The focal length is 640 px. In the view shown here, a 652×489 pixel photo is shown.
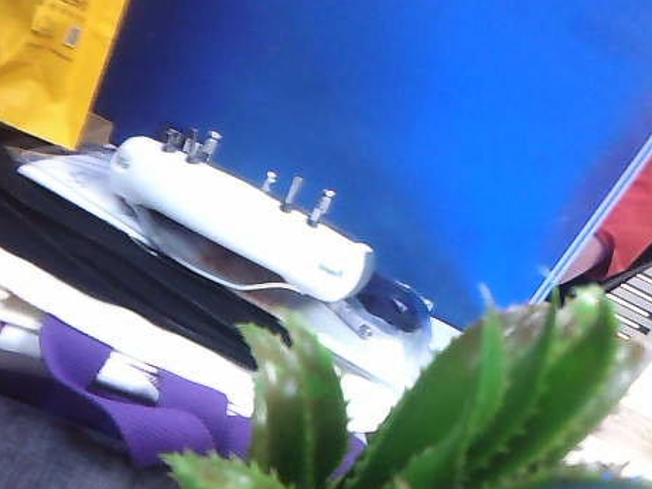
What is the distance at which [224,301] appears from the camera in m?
0.389

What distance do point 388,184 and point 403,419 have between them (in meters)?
0.493

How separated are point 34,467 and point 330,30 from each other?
40.9 centimetres

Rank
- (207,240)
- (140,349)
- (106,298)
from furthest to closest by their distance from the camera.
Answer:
(207,240)
(106,298)
(140,349)

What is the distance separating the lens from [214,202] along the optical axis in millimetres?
391

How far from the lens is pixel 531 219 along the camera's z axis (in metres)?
0.578

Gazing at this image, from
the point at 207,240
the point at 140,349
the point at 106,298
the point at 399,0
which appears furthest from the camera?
the point at 399,0

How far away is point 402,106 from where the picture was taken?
56.1 centimetres

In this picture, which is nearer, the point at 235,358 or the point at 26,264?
the point at 26,264

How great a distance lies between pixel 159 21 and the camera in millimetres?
572

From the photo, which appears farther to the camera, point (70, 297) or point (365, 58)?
point (365, 58)

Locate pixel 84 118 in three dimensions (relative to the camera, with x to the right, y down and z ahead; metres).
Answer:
(-0.176, -0.092, 0.477)

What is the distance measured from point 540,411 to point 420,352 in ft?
1.343

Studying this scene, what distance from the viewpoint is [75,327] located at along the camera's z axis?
0.293 meters

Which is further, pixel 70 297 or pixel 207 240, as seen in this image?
pixel 207 240

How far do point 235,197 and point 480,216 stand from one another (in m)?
0.273

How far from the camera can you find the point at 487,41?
529mm

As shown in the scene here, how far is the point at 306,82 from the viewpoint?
0.568 meters

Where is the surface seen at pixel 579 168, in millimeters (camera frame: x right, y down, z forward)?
(218, -65, 554)

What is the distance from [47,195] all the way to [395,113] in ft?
0.986

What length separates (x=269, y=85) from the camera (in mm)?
576

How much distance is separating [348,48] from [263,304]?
0.258m

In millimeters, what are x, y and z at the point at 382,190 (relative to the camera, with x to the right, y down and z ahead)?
(52, -50, 592)
